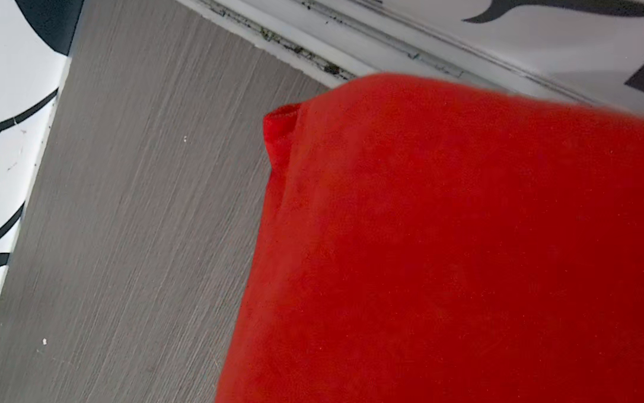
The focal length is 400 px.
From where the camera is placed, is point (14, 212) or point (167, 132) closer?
point (167, 132)

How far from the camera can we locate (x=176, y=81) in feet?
1.244

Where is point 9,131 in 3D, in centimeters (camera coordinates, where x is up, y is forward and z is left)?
(7.5, 41.7, 35.4)

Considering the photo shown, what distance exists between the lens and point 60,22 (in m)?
0.413

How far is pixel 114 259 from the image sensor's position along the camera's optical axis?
40.8 centimetres

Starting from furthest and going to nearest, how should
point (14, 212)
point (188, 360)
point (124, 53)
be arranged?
point (14, 212), point (124, 53), point (188, 360)

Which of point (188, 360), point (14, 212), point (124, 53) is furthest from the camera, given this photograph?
point (14, 212)

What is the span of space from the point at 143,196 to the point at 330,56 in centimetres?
22.5

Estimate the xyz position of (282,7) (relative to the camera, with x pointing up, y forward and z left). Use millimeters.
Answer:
(146, 338, 35)

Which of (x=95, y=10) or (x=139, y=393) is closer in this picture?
(x=139, y=393)

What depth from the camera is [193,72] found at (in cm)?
37.1

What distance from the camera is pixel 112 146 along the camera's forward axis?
41.3 cm

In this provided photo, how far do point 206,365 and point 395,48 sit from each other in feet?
0.969

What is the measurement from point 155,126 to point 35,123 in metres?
0.176

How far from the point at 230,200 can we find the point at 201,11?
165 millimetres

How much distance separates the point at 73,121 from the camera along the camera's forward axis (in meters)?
0.441

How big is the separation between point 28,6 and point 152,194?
0.213m

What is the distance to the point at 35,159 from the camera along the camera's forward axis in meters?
0.457

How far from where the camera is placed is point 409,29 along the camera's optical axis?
0.299m

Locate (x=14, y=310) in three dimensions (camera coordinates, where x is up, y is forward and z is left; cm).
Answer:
(-13.9, 48.5, 42.0)

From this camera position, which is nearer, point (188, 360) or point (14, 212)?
point (188, 360)

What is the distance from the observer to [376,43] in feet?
1.011

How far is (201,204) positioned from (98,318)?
0.195m
